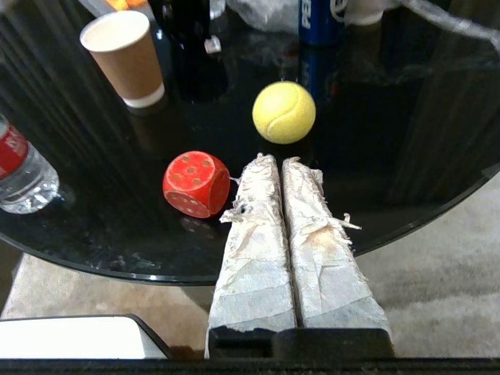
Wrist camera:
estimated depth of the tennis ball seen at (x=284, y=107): 330 millimeters
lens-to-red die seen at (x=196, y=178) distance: 300 millimeters
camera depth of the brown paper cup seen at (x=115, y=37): 385 millimeters
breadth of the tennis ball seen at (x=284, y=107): 64 millimeters
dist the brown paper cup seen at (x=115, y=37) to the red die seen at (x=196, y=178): 216 millimeters
